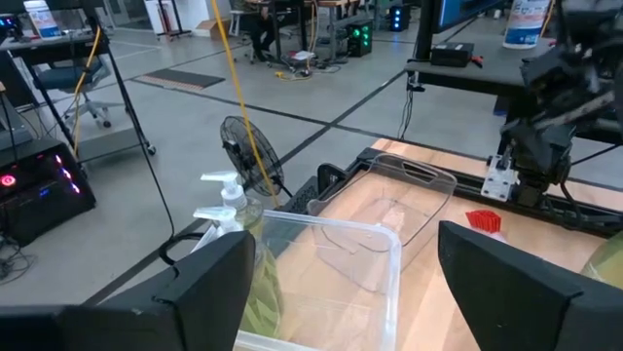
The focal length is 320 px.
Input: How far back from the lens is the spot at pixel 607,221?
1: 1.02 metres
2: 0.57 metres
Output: 2
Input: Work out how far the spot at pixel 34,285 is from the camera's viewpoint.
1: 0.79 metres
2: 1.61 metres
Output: 2
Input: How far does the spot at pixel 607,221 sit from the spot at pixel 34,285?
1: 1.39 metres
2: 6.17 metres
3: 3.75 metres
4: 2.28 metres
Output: 4
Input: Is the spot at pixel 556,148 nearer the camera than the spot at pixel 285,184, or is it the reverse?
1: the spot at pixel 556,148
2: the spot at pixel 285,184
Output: 1
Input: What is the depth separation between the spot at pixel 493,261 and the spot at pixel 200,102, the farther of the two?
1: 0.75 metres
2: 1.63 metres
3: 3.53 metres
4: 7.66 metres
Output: 3
